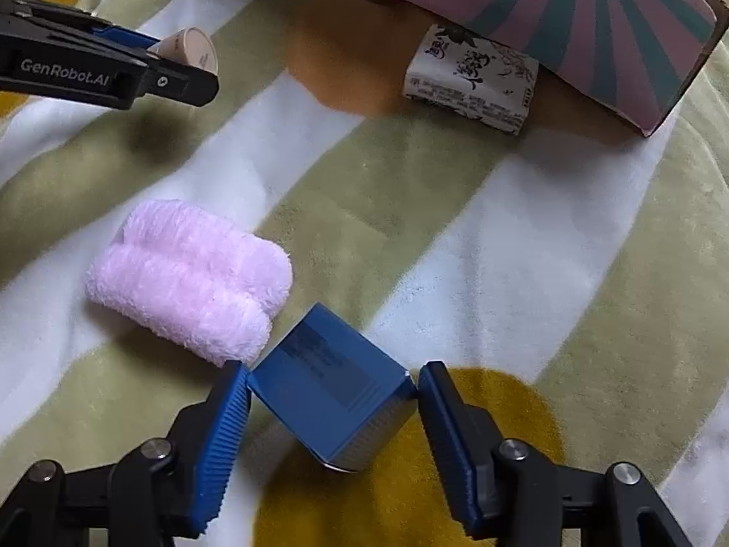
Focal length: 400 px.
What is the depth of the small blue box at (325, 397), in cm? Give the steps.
Physical span ≈ 3.3 cm
Opposite edges: (290, 433), (376, 347)
Span in pixels = √((376 - 290)² + (433 - 347)²) = 122 px
Depth = focal length · physical span / span in pixels = 400 · 3.3 / 122 = 10.8 cm
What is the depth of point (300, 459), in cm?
13.8
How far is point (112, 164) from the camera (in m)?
0.201
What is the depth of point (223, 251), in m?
0.145
